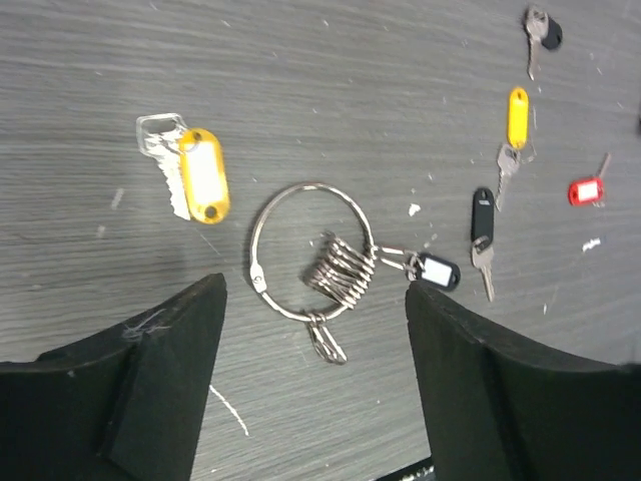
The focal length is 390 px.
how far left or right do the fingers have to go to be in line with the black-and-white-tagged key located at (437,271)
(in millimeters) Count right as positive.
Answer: 87
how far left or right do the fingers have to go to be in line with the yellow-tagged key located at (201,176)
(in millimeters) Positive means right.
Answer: -59
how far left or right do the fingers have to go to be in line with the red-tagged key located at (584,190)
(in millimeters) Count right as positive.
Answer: 250
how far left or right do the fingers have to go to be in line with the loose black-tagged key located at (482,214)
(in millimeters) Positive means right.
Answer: 126
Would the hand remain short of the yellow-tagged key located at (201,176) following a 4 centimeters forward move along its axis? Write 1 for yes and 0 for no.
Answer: 1
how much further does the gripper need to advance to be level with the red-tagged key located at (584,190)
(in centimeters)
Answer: 18.9
